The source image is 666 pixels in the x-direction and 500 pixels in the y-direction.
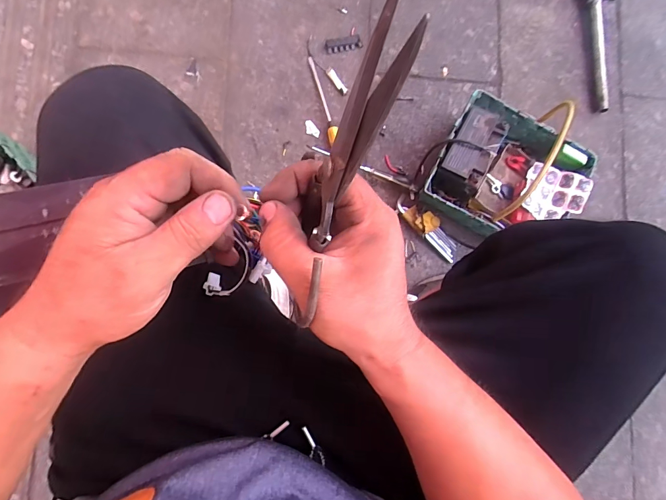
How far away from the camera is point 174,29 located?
80.9 centimetres

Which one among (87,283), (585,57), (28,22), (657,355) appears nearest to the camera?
(87,283)

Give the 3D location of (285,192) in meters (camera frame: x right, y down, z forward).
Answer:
(-0.030, -0.035, 0.232)

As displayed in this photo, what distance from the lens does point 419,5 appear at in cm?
85.2

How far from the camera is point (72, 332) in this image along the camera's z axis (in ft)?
0.652

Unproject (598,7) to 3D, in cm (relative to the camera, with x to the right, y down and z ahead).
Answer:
(62.7, -57.3, 88.8)

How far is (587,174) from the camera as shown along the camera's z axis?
2.452 ft

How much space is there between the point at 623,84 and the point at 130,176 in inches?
44.38

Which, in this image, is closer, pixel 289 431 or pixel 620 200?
pixel 289 431

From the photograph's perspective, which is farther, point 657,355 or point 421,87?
point 421,87

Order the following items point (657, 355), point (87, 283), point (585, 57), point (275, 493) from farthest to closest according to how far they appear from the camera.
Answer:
point (585, 57), point (657, 355), point (275, 493), point (87, 283)

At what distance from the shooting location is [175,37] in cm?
80.8

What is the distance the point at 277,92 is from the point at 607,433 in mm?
789

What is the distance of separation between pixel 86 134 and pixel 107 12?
71.2 cm

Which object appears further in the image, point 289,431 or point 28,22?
point 28,22

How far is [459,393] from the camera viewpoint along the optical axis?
254 millimetres

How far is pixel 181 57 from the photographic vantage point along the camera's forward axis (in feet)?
2.636

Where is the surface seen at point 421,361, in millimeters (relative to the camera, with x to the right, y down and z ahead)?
(58, 72, 245)

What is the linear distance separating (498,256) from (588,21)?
0.862 metres

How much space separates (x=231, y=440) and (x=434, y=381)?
0.596ft

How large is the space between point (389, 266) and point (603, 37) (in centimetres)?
103.8

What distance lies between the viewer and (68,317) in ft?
0.637

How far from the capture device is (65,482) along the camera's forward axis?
1.187 feet
